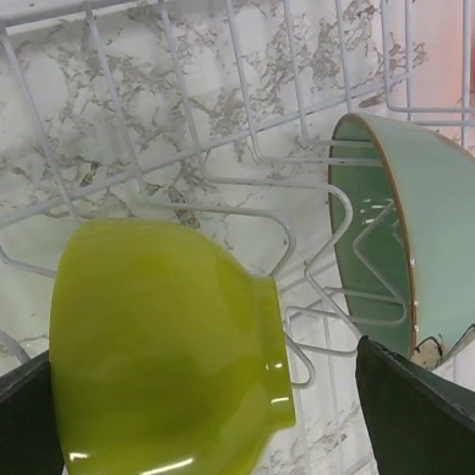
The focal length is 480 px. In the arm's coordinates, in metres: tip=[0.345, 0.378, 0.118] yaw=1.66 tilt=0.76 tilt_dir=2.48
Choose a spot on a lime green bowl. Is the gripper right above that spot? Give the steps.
Lime green bowl: pixel (159, 370)
Going straight down, the gripper lands at: (218, 350)
Offset right in the image ~ -0.025 m
Offset up in the image ~ 0.006 m, after correcting for the viewing angle (in raw pixels, the point is below the landing spot)
Image right, in the arm's axes = (cos(yaw), sin(yaw)) = (cos(1.66), sin(1.66)) = (-0.089, 0.996)
Image up, in the arm's axes = (-sin(yaw), cos(yaw)) = (-0.996, -0.089)
Move = offset right * image right + offset up * image up = -0.025 * (-0.089, 0.996) + 0.006 * (-0.996, -0.089) = (-0.004, -0.025) m
New position = tip + move = (0.345, 0.378) + (-0.004, -0.025) = (0.341, 0.353) m
Length of the move = sqrt((-0.004)**2 + (-0.025)**2) = 0.025 m
Lined up (within 0.02 m)? 0.025 >= 0.02, so no
